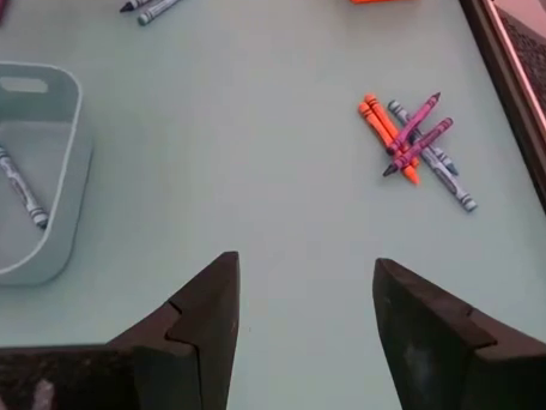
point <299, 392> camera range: 261 mm.
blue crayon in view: True.
